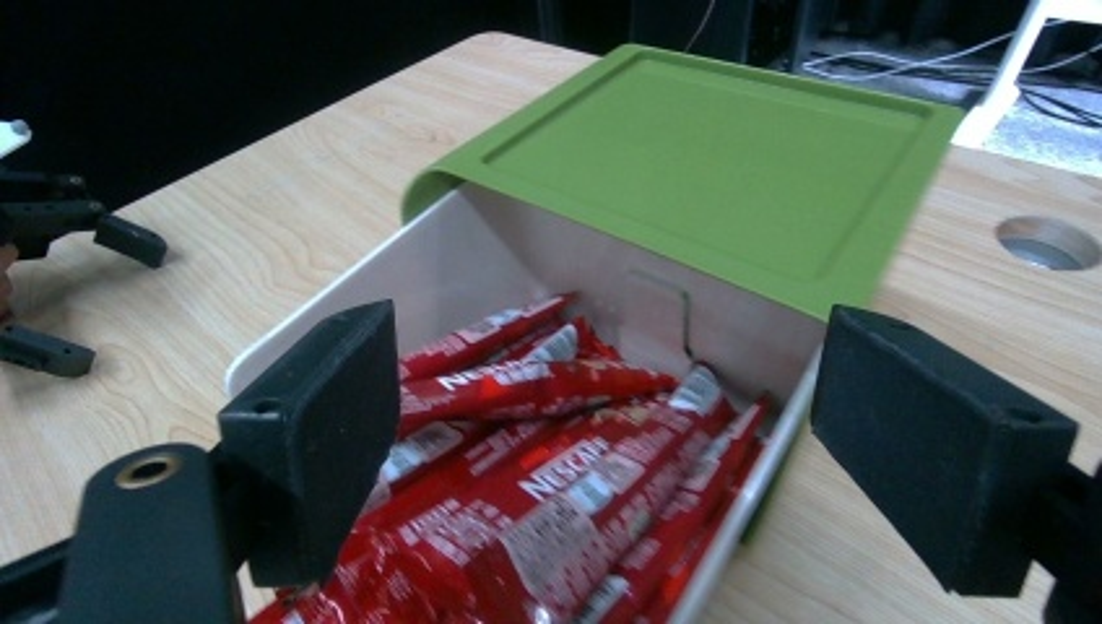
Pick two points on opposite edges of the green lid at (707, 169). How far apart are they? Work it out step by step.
Actual span ≈ 13.6 cm
Edge pixels: (504, 120), (908, 218)
Span in pixels = √((908 − 504)² + (218 − 120)²) = 416 px
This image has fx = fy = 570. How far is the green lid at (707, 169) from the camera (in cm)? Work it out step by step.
Depth = focal length × actual span ÷ span in pixels = 570 × 13.6 ÷ 416 = 18.6 cm
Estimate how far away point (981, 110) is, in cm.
150.2
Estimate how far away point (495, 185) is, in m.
0.181
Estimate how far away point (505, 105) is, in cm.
50.7
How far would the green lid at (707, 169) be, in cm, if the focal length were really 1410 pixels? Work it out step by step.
Depth = focal length × actual span ÷ span in pixels = 1410 × 13.6 ÷ 416 = 46.1 cm
